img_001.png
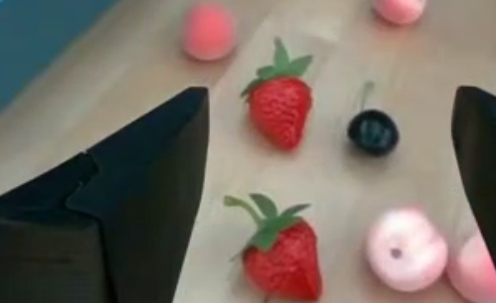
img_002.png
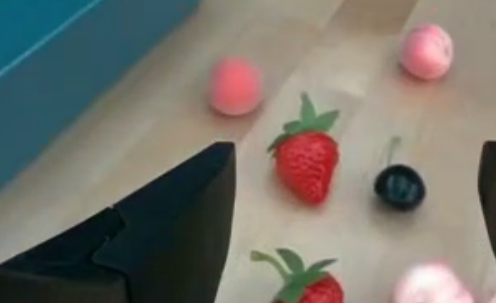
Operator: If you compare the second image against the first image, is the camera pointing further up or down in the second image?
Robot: Up.
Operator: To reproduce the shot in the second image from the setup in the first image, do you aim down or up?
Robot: Up.
